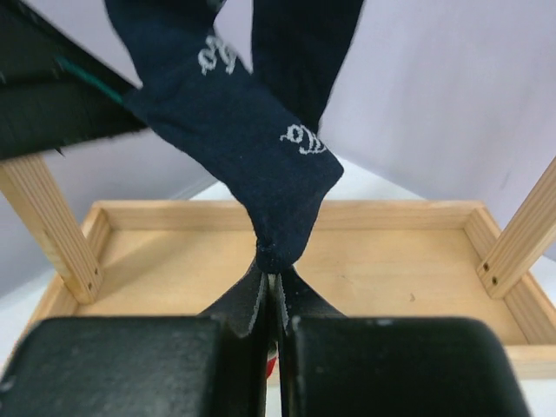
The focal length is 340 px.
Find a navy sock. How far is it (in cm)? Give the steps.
Location: (200, 99)
Edge pixels: (179, 148), (258, 82)
Size in the image = sqrt((258 - 179)^2 + (148 - 82)^2) = 103 px
Real size: about 3.9 cm
Distance = focal length * real size / size in the image = 340 * 3.9 / 103 = 12.9 cm
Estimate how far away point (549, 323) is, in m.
0.366
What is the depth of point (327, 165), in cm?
13.2
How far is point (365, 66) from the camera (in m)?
0.562
